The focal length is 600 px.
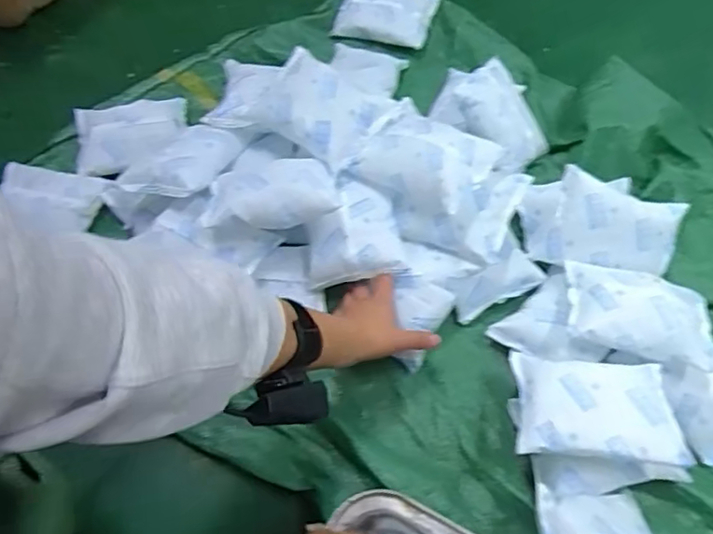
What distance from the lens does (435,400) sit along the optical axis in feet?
2.21

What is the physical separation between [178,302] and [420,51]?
0.73 metres

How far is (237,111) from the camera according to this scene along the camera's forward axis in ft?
2.36

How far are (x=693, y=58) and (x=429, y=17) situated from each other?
482 millimetres

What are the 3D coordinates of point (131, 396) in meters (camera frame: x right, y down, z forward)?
(-0.116, 0.067, 0.307)

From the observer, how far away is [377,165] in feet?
2.20

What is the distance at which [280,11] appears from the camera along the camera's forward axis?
1031 mm

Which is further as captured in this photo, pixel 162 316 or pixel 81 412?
pixel 162 316

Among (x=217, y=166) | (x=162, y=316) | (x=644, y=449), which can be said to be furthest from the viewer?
(x=217, y=166)

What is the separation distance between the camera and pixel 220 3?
102.3 centimetres

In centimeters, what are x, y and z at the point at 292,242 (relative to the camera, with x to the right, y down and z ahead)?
(-7.8, -3.0, 72.5)

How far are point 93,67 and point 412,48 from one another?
511 mm

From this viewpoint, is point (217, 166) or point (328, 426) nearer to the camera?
point (328, 426)

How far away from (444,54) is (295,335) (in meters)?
0.64

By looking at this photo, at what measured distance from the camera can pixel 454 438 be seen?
65.4 cm

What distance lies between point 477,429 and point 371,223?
25.7cm

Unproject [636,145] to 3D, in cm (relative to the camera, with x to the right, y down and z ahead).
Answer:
(36.8, -16.0, 78.3)

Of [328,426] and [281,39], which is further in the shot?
[281,39]

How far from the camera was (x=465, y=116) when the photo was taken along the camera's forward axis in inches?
30.65

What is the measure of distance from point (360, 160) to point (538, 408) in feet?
1.07

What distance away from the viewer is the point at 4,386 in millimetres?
248

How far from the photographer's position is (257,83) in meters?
0.74

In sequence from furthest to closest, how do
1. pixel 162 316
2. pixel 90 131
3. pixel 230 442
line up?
pixel 90 131 > pixel 230 442 > pixel 162 316
